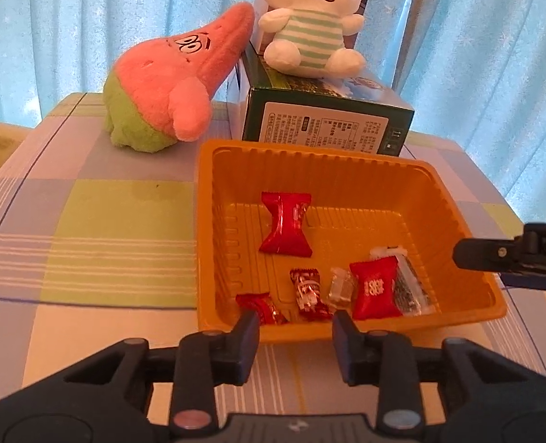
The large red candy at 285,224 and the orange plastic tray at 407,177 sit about seventeen centimetres from each other.
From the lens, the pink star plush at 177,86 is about forty centimetres away.
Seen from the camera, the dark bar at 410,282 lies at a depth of thirty-three centimetres.
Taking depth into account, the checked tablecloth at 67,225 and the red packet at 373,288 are thirty-one centimetres apart.
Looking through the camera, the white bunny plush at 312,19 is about thirty-four centimetres away.
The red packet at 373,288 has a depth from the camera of thirty-one centimetres.
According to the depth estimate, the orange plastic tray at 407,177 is forty centimetres from the camera.
